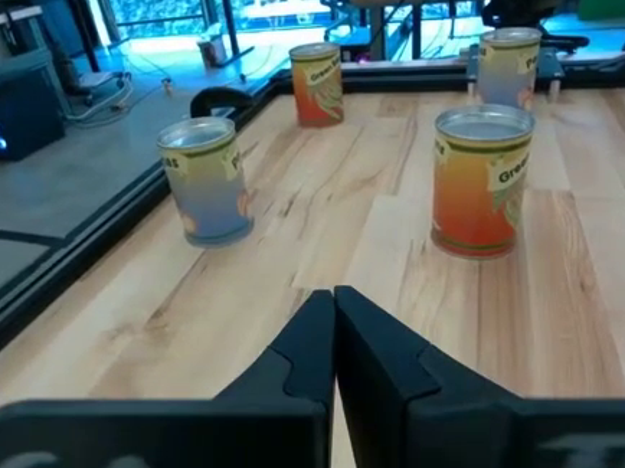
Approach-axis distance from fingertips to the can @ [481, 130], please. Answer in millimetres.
229
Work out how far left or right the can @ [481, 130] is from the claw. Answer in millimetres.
right by 124
